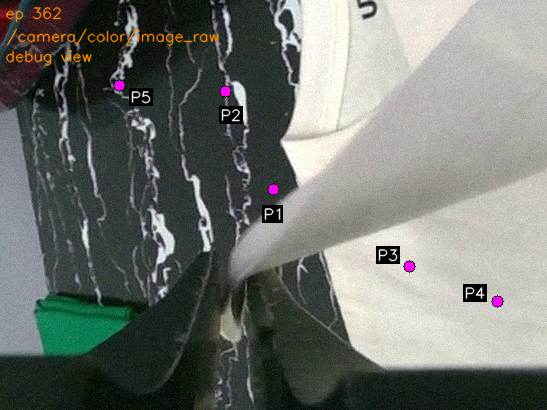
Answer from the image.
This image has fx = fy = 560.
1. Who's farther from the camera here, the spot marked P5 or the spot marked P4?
the spot marked P5
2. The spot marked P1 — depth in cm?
31.7 cm
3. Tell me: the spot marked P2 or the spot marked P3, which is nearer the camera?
the spot marked P3
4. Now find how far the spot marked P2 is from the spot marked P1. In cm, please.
6.7 cm
